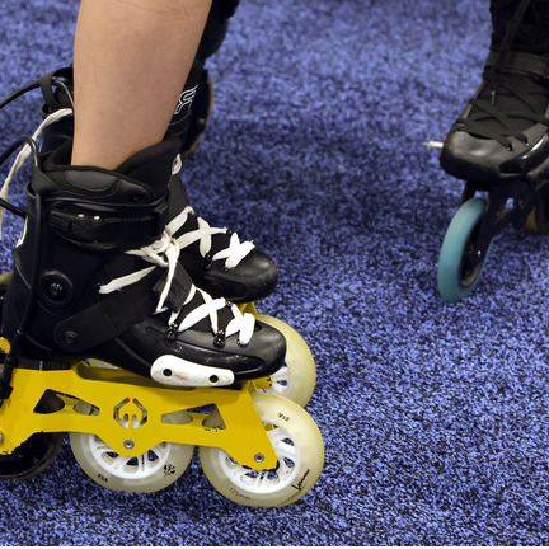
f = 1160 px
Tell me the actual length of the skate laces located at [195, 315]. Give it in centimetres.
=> 13.9 cm
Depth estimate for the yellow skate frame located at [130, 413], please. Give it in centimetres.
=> 107.7 cm
